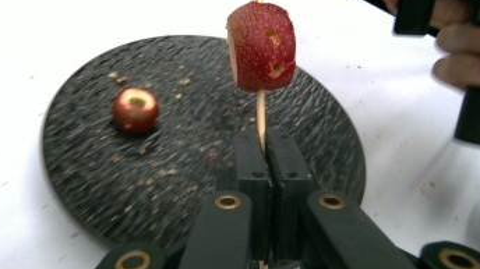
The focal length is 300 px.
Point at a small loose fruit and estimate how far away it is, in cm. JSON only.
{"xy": [136, 110], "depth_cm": 19.1}
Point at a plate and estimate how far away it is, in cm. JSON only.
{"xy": [94, 200], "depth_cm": 15.5}
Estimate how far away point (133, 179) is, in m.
0.175
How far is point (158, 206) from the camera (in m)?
0.165
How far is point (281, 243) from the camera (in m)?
0.079
